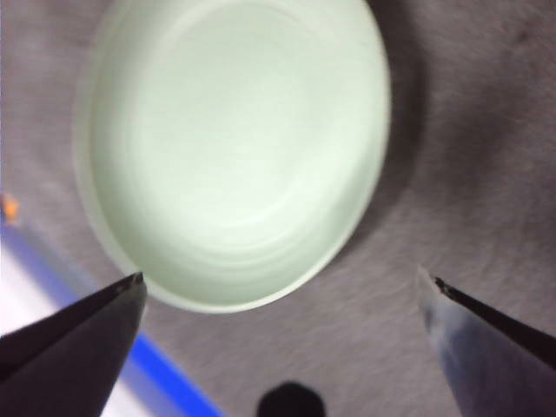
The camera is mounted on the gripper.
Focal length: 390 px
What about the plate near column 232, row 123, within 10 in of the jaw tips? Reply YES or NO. YES.
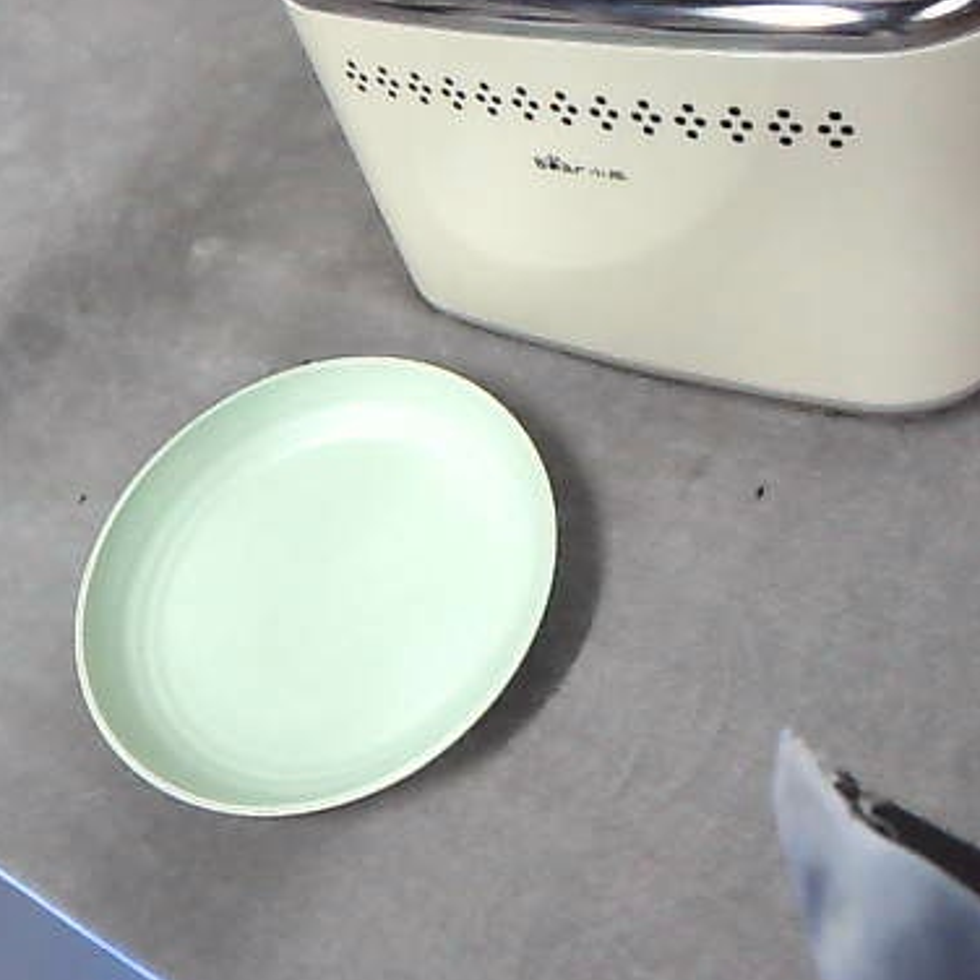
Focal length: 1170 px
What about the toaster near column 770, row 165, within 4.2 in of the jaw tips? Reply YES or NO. NO.
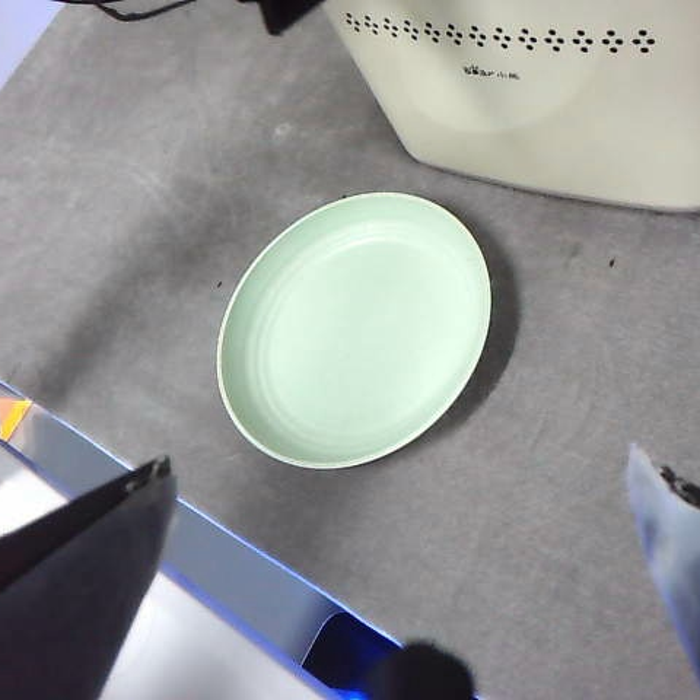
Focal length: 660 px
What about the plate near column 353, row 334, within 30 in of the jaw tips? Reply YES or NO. YES.
